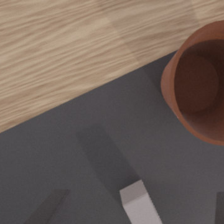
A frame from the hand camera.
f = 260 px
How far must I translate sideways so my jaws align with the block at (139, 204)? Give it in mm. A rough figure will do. 8 millimetres left
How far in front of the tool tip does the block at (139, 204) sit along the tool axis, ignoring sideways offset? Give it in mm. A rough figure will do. about 102 millimetres
